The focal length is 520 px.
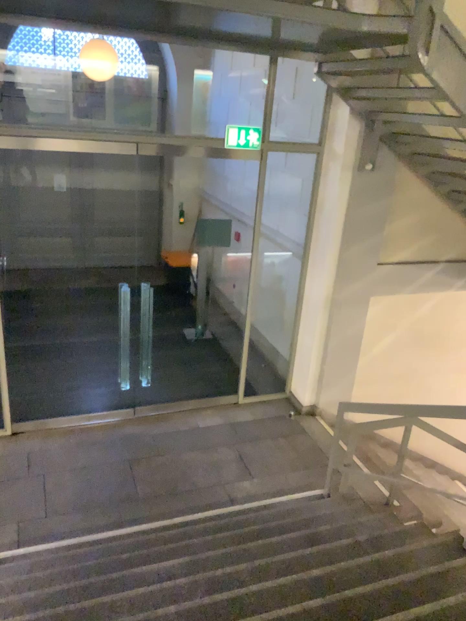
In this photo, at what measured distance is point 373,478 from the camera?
473cm

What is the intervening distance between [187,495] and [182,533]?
86 cm

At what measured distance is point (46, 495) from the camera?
448cm

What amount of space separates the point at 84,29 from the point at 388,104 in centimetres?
250

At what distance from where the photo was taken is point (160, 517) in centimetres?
417

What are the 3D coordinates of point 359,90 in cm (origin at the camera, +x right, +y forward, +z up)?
(107, 439, 181)

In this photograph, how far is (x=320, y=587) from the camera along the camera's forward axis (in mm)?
2625

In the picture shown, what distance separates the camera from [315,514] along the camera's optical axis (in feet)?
12.6

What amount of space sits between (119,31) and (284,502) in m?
3.86

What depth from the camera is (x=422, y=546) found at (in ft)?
10.1

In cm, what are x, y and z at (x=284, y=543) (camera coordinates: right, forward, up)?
(33, 327, -151)

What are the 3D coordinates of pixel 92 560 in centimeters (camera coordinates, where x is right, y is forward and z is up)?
(-90, 333, -165)

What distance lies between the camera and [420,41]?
3213mm

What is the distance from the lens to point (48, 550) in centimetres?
361

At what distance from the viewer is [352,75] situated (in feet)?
13.8
